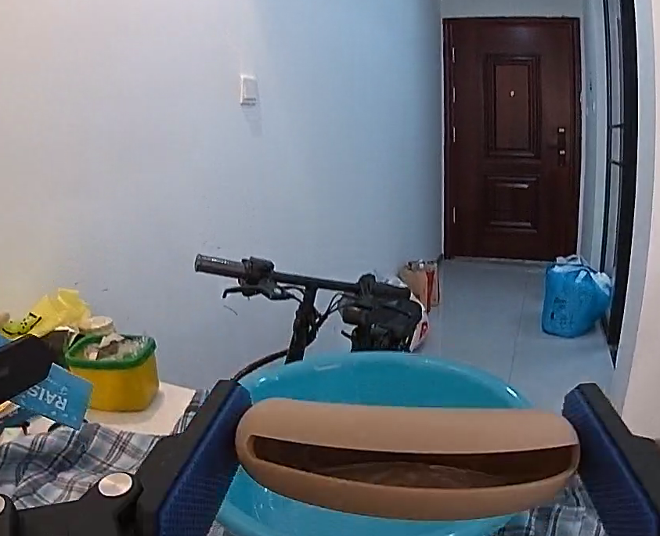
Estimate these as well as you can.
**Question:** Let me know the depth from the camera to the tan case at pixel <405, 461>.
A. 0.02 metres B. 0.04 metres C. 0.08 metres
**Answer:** C

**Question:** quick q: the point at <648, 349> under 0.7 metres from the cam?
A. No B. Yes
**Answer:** A

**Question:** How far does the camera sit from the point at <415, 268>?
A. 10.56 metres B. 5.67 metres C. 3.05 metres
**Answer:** C

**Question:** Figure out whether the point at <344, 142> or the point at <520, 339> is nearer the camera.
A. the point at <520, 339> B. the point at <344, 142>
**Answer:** B

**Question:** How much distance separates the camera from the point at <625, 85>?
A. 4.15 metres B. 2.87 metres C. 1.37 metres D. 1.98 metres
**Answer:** D

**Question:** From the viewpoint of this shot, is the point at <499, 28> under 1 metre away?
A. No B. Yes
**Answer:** A

